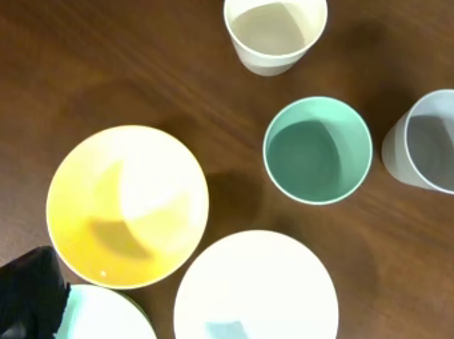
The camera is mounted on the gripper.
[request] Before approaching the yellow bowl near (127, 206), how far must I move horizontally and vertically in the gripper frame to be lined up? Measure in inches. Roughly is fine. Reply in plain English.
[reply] Move the gripper 5 inches left and 6 inches down.
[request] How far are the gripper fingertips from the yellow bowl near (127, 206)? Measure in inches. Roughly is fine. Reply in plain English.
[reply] About 12 inches straight-line.
